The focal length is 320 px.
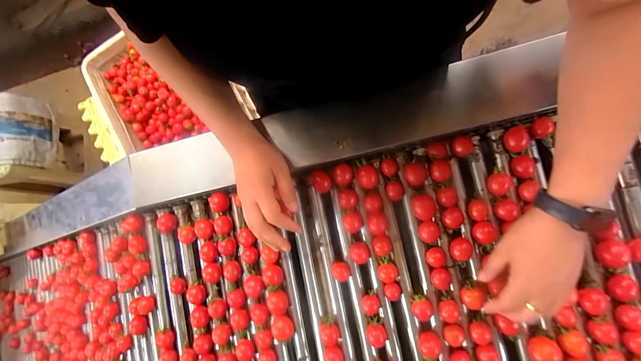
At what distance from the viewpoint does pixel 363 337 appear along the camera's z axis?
0.43m

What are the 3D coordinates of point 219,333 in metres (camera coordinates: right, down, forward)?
(-0.143, 0.218, 0.450)

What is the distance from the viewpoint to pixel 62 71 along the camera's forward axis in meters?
1.56

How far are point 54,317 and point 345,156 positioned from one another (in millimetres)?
726

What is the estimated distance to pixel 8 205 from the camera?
0.82 metres

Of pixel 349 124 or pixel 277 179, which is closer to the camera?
pixel 277 179

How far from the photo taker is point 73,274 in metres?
0.62

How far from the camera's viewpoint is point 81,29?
5.229ft

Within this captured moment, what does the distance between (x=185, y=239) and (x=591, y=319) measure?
532 mm

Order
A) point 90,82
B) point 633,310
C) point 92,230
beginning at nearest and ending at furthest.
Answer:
1. point 633,310
2. point 92,230
3. point 90,82

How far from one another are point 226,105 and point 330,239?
0.758ft

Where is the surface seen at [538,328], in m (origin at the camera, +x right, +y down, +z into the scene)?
(0.265, 0.180, 0.384)

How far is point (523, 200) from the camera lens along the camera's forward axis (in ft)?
1.29

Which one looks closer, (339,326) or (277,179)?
(277,179)

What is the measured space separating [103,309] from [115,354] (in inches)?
3.15

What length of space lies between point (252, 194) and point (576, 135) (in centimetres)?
34.6

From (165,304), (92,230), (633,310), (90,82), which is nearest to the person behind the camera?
(633,310)

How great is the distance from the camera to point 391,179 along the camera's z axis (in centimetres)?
42.3

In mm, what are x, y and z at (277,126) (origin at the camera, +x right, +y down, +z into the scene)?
(-63, -78, 455)

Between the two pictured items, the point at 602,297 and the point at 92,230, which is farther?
the point at 92,230

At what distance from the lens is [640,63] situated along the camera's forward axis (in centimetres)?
27.0

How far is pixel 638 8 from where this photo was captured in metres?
0.27

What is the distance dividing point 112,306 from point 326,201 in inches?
17.45
